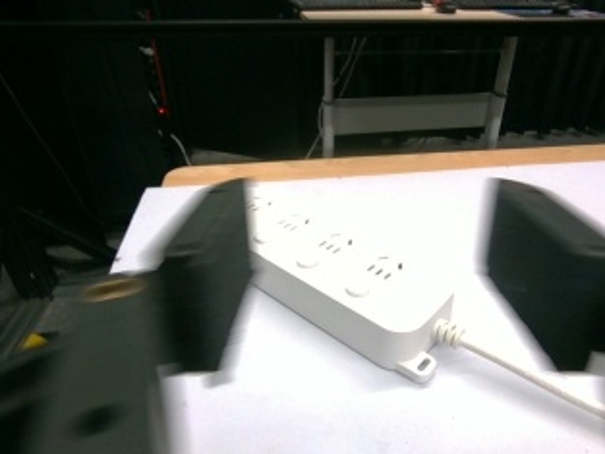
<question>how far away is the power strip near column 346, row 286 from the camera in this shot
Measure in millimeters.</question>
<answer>255 millimeters</answer>
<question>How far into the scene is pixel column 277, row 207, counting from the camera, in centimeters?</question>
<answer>34.7 centimeters</answer>
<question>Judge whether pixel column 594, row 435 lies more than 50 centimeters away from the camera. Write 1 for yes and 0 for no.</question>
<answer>0</answer>
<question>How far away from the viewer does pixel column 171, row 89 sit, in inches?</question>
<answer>76.7 inches</answer>
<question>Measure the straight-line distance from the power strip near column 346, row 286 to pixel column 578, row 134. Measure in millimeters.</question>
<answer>2860 millimeters</answer>
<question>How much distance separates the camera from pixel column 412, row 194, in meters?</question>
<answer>0.428 meters</answer>
